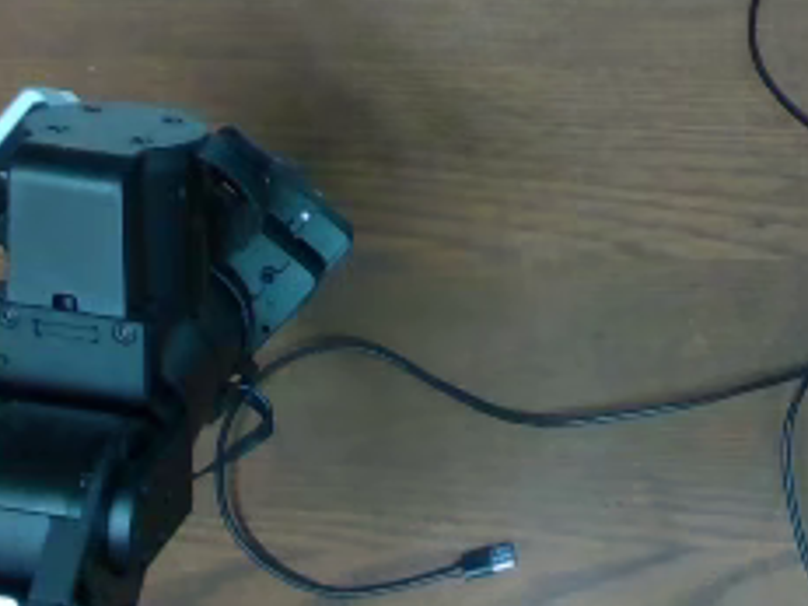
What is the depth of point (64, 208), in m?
0.484
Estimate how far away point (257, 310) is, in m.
0.629
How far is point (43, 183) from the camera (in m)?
0.482
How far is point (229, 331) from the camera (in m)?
0.598
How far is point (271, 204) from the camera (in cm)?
63.4
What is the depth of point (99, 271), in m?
0.491
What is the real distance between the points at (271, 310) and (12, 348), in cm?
13.8
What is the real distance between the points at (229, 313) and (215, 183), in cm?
5.1
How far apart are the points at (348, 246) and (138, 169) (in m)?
0.153
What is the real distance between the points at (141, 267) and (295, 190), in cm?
13.1
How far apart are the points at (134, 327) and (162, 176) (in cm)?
4.9
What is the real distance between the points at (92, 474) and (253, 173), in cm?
20.5
